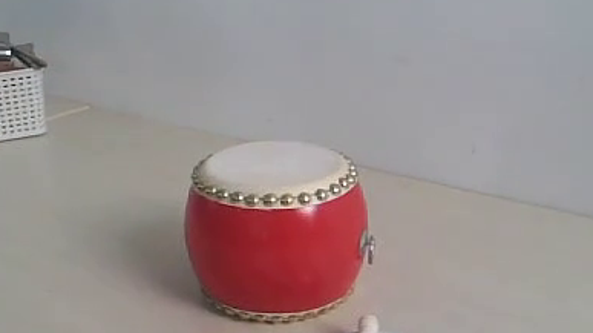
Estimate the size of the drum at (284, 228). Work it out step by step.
True size: about 13.4 cm
Edges: (189, 251), (367, 209)
Size in pixels = sqrt((367 - 189)^2 + (251 - 209)^2) = 183 px
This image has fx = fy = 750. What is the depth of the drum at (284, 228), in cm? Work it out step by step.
Distance = focal length * true size / size in pixels = 750 * 13.4 / 183 = 54.9 cm
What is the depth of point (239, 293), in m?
0.55
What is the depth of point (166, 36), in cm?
99.5
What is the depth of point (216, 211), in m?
0.53
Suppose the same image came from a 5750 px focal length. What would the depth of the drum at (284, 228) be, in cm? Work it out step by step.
Distance = focal length * true size / size in pixels = 5750 * 13.4 / 183 = 421.0 cm
